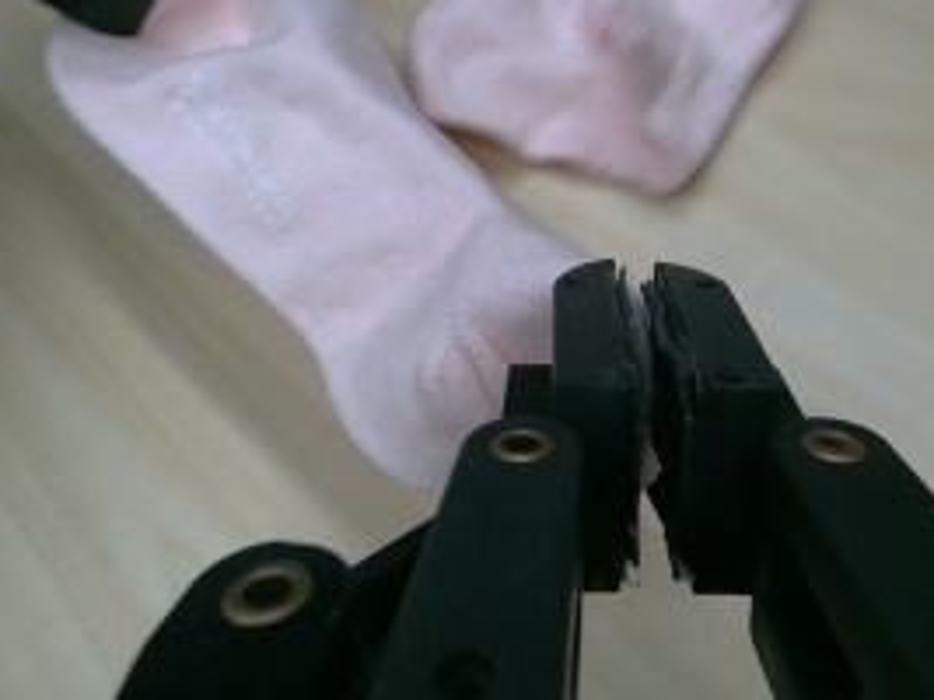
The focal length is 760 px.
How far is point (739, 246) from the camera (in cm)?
18.3
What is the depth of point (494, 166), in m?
0.211
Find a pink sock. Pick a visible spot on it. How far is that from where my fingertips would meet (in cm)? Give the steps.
Where the fingertips would meet: at (629, 323), depth ≈ 11.2 cm
Pink sock: at (246, 110), depth ≈ 14.8 cm
Forward = object depth − fingertip depth = 14.8 − 11.2 = 3.6 cm
Right of the fingertips ≈ -7.2 cm
Down from the fingertips ≈ -4.0 cm
Straight-line distance = √(forward² + right² + down²) = √(3.6² + (-7.2)² + (-4.0)²) = 9.0 cm
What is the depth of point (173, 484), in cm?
17.3
